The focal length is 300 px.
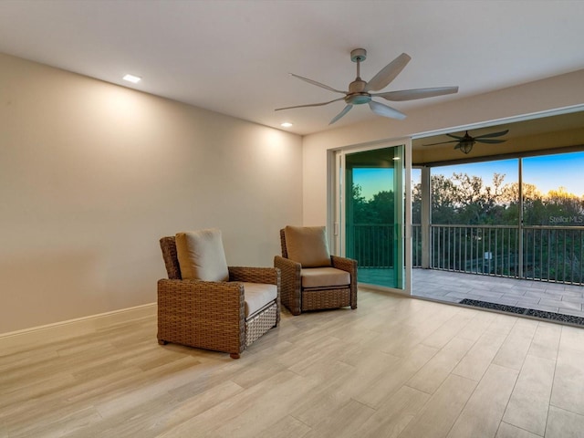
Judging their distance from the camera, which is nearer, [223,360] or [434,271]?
[223,360]

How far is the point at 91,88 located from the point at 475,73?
13.0ft

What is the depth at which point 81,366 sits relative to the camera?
233 cm

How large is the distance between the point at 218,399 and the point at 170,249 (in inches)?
57.2

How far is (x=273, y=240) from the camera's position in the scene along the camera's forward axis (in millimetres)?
4969

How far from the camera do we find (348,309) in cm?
373

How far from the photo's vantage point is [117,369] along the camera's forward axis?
2.28 metres

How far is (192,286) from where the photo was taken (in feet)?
8.56

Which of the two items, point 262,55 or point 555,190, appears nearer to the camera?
point 262,55

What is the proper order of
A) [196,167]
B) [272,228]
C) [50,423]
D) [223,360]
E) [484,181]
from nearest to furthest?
[50,423]
[223,360]
[196,167]
[272,228]
[484,181]

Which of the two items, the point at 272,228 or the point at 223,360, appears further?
the point at 272,228

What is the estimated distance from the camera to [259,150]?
4.77 meters

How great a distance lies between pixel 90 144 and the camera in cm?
311

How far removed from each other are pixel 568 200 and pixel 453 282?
2483 millimetres

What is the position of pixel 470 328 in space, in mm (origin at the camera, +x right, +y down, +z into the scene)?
(1834, 1130, 3092)

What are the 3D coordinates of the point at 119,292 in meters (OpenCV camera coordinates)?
(-1.91, 0.81, 3.31)

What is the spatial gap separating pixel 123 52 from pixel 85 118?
88 centimetres

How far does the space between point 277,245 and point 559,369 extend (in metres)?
3.63

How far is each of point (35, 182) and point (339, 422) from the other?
3234 mm

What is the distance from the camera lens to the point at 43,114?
112 inches

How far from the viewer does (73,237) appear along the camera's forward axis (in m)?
3.01

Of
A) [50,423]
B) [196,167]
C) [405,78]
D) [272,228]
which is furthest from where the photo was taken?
[272,228]

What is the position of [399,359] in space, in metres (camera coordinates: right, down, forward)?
(0.86, 1.13, 2.42)
